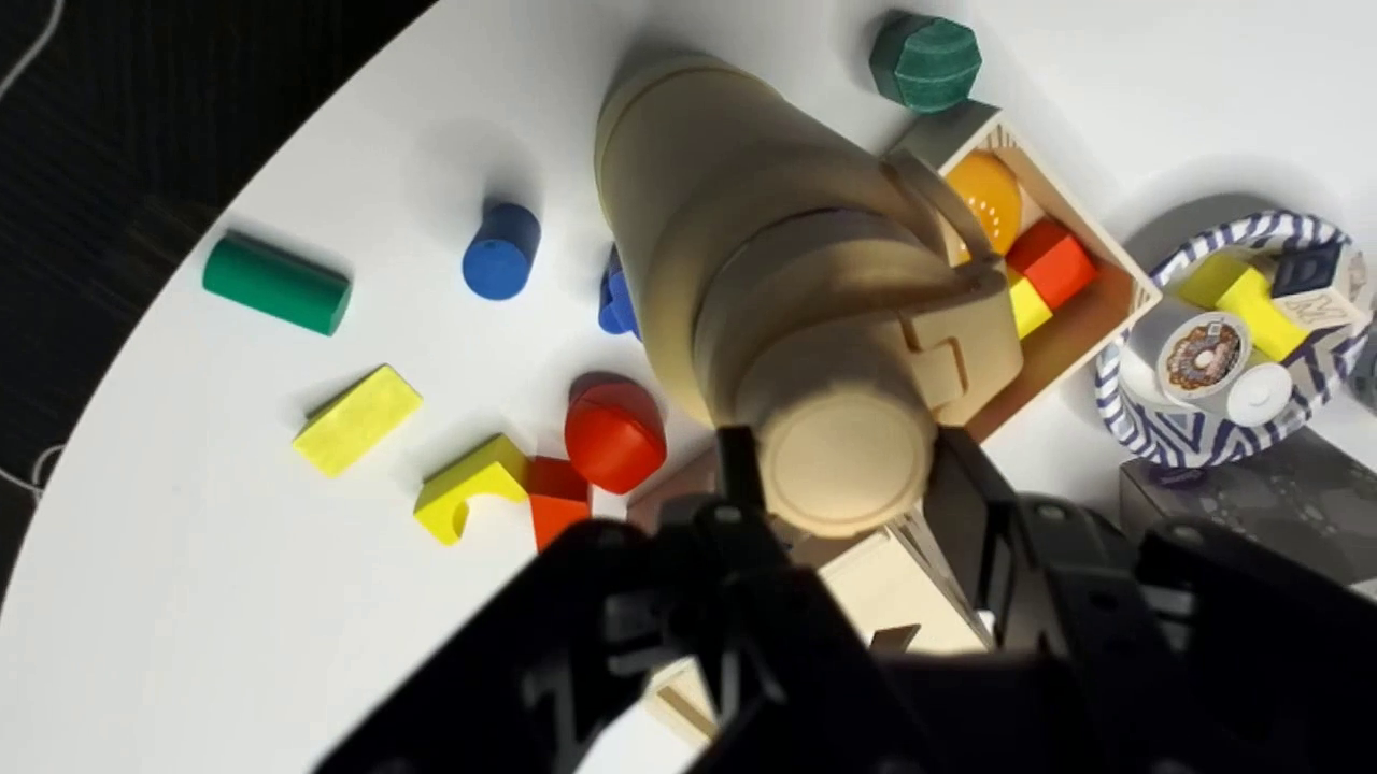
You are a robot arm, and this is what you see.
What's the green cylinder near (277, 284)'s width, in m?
~0.033 m

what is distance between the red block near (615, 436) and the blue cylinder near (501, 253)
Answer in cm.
~11.8 cm

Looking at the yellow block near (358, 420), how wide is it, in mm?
~35 mm

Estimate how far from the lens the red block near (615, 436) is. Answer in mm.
~419 mm

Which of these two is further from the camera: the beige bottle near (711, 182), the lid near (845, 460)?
the beige bottle

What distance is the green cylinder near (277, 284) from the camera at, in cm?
~39.0 cm

